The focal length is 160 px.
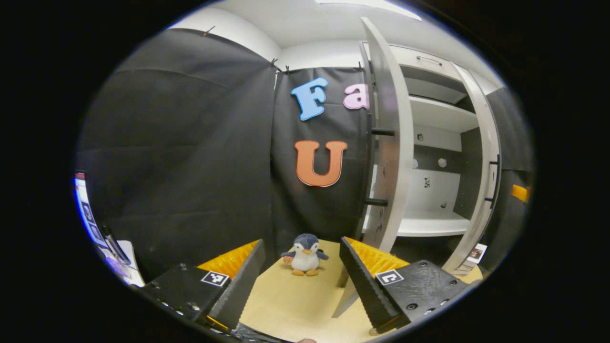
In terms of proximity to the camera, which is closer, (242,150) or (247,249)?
(247,249)

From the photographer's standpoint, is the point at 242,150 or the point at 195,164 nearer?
the point at 195,164

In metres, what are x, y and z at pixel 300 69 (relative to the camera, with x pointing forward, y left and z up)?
(0.935, 0.028, 0.939)

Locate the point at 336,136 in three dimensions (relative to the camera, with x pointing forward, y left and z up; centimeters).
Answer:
(85.2, -18.5, 25.3)

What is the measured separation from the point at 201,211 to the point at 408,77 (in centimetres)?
110.9

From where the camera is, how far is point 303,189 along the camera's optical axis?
36.26 inches

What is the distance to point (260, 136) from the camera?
34.52 inches

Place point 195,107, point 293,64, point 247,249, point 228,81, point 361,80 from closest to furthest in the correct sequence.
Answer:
point 247,249 < point 195,107 < point 228,81 < point 361,80 < point 293,64

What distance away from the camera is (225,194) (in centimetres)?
70.8

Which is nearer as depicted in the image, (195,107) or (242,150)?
(195,107)

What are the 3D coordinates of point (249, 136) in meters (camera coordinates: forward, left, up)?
(0.807, 0.317, 0.244)

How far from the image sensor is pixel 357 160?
81.3 centimetres

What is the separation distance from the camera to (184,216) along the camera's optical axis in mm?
523

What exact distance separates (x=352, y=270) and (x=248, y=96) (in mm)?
974

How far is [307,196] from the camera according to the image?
91.7cm

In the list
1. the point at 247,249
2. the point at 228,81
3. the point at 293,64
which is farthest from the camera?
the point at 293,64

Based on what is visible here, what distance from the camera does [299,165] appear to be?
0.916 meters

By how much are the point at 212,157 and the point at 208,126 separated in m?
0.178

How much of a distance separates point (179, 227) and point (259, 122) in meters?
0.804

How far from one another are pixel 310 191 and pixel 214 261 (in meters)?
0.832

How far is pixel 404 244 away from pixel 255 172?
0.885 meters

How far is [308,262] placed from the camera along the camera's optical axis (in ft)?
1.734

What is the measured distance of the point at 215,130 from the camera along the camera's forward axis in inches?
24.84
